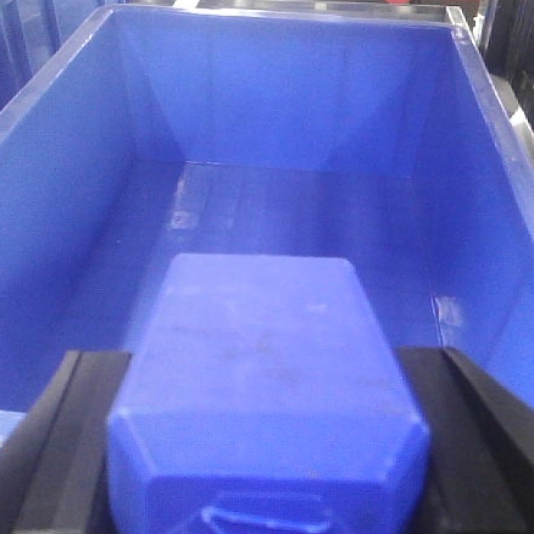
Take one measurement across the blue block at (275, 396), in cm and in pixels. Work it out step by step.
Physical span ≈ 3.6 cm
Opposite edges: (118, 396), (411, 396)
Span in the image = 411 − 118 = 293 px
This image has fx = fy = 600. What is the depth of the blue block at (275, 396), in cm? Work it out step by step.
Distance from the camera = focal length × physical span ÷ span in the image = 600 × 3.6 ÷ 293 = 7.4 cm
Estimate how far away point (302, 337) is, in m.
0.088
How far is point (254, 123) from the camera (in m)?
0.652
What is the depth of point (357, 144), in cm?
65.7
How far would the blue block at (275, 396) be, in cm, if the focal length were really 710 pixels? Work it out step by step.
Distance from the camera = focal length × physical span ÷ span in the image = 710 × 3.6 ÷ 293 = 8.7 cm
